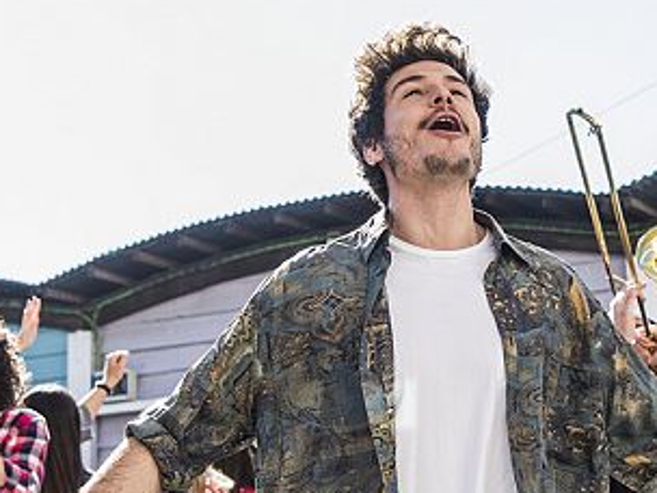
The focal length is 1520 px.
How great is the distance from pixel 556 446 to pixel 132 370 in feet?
36.1

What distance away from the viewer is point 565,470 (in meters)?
3.06

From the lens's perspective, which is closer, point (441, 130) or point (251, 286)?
point (441, 130)

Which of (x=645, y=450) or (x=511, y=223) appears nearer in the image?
(x=645, y=450)

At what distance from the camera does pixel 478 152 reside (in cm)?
332

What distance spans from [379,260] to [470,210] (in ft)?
0.83

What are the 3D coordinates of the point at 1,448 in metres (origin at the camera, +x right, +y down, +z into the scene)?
(-1.15, 0.72, 5.48)

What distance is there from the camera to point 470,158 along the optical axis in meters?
3.26

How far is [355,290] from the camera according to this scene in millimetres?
3102

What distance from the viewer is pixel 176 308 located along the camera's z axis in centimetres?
1382

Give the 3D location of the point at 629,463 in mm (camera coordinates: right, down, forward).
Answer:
(616, 445, 3068)

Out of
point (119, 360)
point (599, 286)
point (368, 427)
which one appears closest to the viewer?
point (368, 427)

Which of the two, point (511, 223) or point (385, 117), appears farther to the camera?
point (511, 223)

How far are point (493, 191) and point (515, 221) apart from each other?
1.03ft

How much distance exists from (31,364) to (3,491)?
30.9ft

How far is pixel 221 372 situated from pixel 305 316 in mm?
203

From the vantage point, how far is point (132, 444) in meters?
3.02

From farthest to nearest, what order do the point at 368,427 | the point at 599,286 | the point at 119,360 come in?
the point at 599,286, the point at 119,360, the point at 368,427

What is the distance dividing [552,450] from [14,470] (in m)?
2.82

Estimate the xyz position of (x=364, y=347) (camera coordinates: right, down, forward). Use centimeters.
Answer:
(7, 20, 300)

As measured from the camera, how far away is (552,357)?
308 centimetres

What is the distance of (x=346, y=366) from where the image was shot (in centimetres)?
304

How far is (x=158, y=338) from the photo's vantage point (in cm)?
1383
